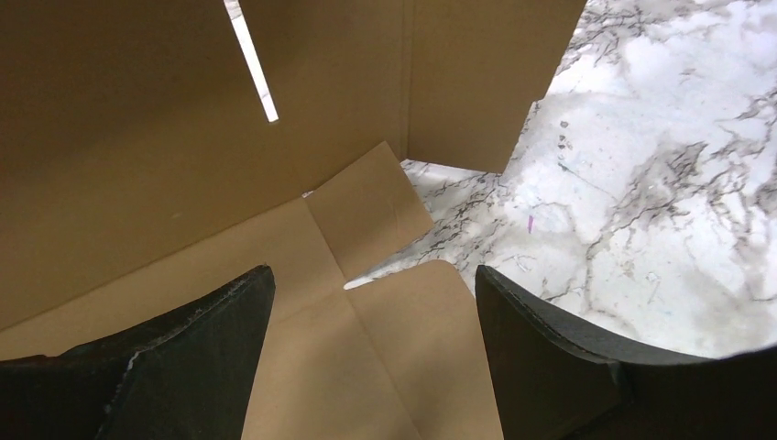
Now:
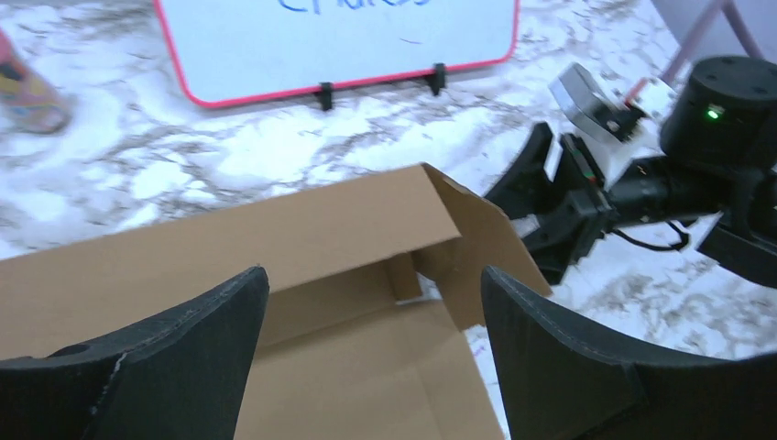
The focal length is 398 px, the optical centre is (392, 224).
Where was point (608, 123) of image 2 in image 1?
out of view
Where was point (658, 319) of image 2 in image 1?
[745, 209]
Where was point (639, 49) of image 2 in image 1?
out of view
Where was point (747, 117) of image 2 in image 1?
moved
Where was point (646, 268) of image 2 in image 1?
[687, 130]
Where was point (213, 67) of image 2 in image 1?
out of view
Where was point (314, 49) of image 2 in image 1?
out of view
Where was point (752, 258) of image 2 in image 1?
moved
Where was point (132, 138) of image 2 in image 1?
out of view
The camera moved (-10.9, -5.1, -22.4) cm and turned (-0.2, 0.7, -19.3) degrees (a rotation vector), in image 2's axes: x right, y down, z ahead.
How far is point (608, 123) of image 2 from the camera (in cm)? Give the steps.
In image 1: out of view, so can't triangulate
Estimated depth ~ 24.7 cm
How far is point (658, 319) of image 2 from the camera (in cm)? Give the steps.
In image 1: (745, 209)
Lens distortion: small
With the camera's turn undone = (745, 209) rotated by (0.2, -0.7, 19.3) degrees = (722, 323)
Shift in x = 722 - 658 = 64 px
Pixels from centre = 722 - 392 = 330 px
Depth = (focal length * move right - pixels from centre * move ahead) / shift = (398 * (-10.9) - 330 * (-22.4)) / 64 = (-4338.2 - (-7392)) / 64 = 3053.8 / 64 = 47.7 cm
